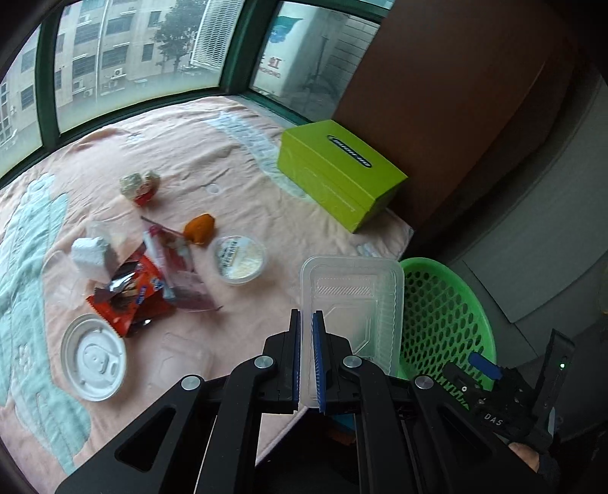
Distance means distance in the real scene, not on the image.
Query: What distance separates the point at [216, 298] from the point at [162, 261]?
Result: roughly 80 mm
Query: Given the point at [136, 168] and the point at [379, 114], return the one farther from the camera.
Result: the point at [379, 114]
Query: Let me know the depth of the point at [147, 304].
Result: roughly 200 mm
